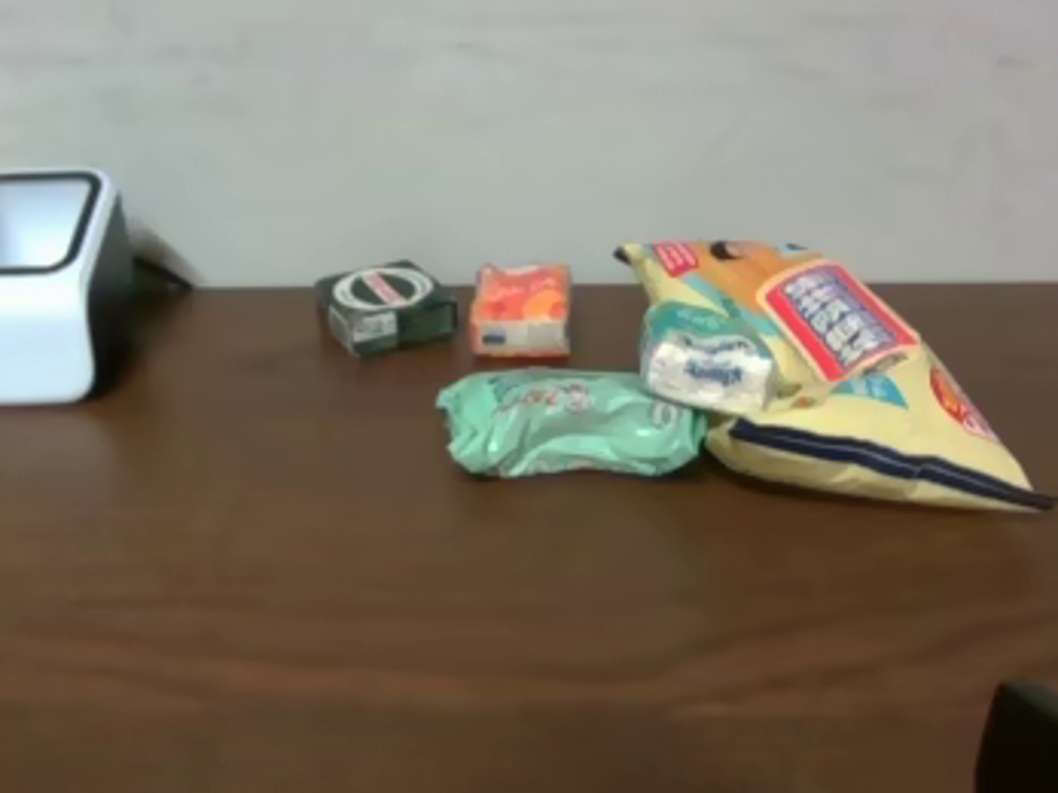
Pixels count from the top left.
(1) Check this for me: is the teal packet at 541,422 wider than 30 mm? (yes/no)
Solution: yes
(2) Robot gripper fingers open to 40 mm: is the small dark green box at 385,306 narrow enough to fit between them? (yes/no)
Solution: no
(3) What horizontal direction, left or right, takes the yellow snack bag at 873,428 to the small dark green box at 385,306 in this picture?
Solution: left
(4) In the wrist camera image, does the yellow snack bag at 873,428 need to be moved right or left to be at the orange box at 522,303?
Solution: left
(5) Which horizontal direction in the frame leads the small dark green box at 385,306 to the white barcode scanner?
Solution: left
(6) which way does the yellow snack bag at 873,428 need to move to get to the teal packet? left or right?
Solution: left
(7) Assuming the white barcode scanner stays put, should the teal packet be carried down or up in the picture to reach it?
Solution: up
